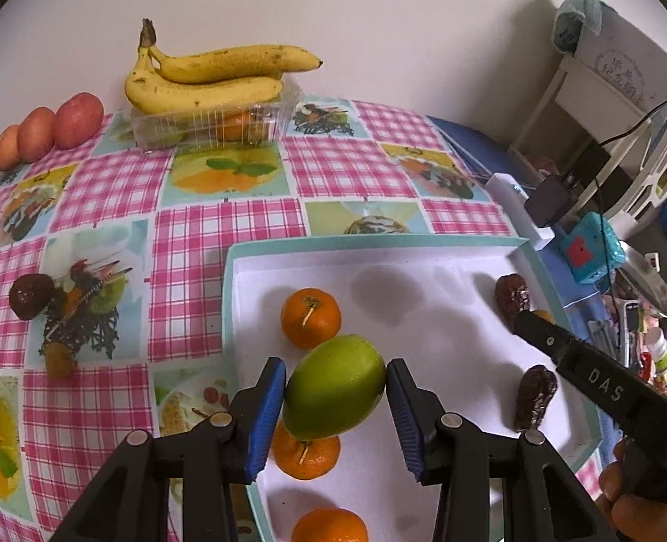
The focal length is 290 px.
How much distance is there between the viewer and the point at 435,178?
1.045 feet

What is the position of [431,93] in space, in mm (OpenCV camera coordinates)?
(174, -321, 427)

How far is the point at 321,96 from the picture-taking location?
15.58 inches

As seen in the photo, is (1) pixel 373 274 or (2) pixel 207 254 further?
(1) pixel 373 274

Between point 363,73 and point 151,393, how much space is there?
483mm

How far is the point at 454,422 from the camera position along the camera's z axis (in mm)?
70

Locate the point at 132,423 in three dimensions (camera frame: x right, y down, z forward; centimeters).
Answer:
(-12.5, 9.2, 12.7)

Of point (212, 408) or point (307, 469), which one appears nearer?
point (307, 469)

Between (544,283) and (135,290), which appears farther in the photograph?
(544,283)

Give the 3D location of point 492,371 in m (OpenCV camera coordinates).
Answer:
(0.129, 0.080, 0.199)

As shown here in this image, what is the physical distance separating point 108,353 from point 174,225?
0.113 meters

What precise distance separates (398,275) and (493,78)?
493mm

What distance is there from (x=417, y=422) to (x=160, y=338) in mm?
165

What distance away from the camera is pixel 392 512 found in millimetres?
130

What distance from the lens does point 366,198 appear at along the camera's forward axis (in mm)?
265

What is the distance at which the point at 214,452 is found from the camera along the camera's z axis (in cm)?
5.8

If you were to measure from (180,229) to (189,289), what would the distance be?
55 mm

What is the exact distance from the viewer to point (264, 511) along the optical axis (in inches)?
4.07

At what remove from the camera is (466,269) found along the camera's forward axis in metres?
0.252

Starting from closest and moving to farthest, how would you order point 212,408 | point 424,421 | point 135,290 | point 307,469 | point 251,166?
point 424,421
point 307,469
point 212,408
point 135,290
point 251,166

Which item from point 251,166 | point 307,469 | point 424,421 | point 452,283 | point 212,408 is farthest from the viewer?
point 251,166

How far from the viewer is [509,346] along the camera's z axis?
0.711 ft

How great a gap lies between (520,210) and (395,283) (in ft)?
0.761
